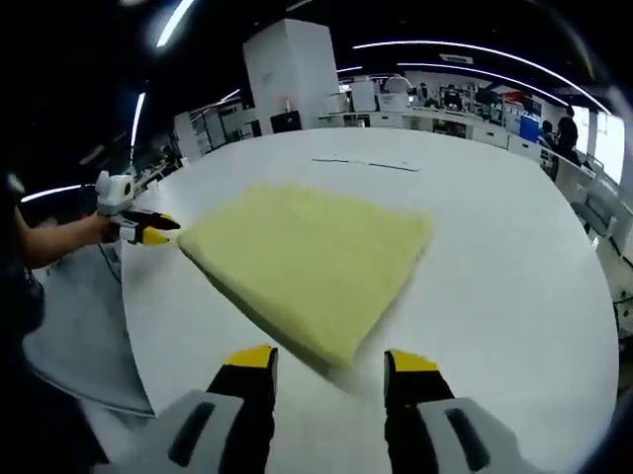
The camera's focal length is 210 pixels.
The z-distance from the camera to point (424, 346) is 5.4 inches.
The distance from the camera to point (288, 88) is 83.7 inches.
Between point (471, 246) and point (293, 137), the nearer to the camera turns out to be point (471, 246).
